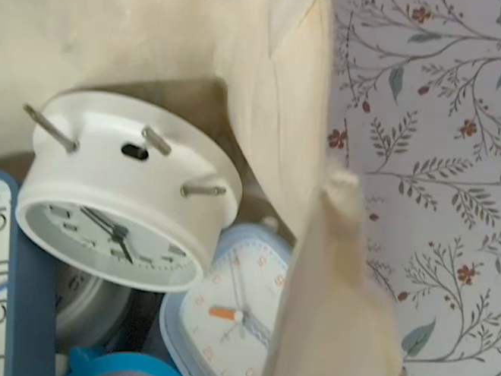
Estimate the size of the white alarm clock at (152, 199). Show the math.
Physical size ≈ 9.7 cm
Edges: (34, 160), (226, 224)
Apparent size = √((226 - 34)² + (224 - 160)²) = 202 px
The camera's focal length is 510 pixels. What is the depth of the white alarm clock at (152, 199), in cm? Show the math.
Distance = focal length × physical size / apparent size = 510 × 9.7 / 202 = 24.5 cm
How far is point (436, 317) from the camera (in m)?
0.382
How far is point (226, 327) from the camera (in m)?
0.321
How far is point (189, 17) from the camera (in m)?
0.240
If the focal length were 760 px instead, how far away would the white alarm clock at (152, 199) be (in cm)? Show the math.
Distance = focal length × physical size / apparent size = 760 × 9.7 / 202 = 36.5 cm
